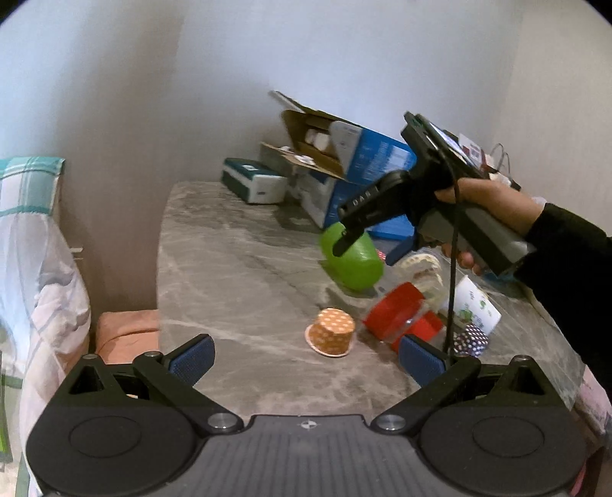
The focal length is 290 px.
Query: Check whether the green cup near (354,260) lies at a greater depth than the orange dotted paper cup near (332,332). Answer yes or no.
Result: yes
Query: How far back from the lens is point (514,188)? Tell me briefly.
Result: Maybe 843 mm.
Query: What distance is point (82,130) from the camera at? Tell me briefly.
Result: 420 mm, roughly.
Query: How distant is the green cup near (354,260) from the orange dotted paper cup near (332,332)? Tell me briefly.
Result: Straight line: 128 mm.
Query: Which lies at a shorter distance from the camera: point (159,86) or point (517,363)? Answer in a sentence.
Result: Point (517,363) sits closer.
